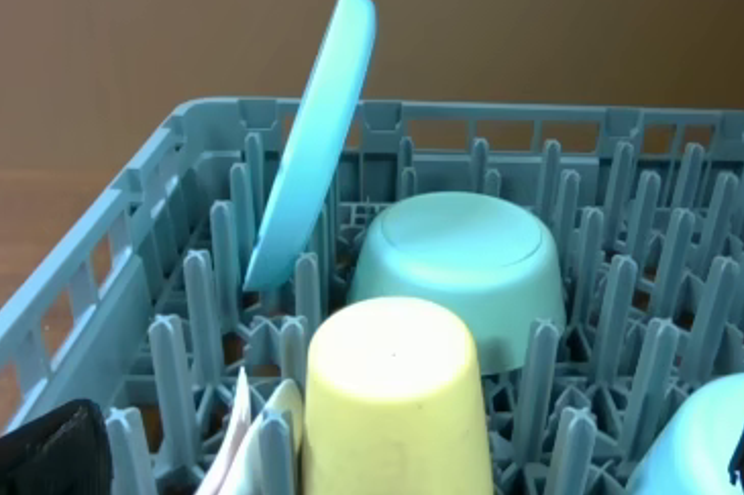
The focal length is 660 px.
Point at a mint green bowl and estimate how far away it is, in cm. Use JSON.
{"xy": [457, 251], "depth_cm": 32.2}
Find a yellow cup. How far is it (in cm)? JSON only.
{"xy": [398, 491], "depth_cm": 21.0}
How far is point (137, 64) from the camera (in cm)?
57.7
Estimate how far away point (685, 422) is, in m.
0.23
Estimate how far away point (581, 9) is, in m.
0.59
